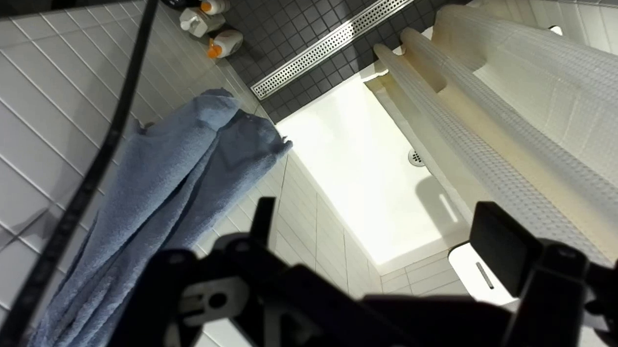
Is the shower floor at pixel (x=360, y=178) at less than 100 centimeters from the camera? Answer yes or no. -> No.
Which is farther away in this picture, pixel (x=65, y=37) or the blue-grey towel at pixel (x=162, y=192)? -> pixel (x=65, y=37)
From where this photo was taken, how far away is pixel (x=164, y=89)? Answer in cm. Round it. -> 94
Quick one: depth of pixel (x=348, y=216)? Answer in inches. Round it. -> 70
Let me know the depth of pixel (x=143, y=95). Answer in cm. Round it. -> 84
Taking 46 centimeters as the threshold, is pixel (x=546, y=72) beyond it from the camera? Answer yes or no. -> Yes.
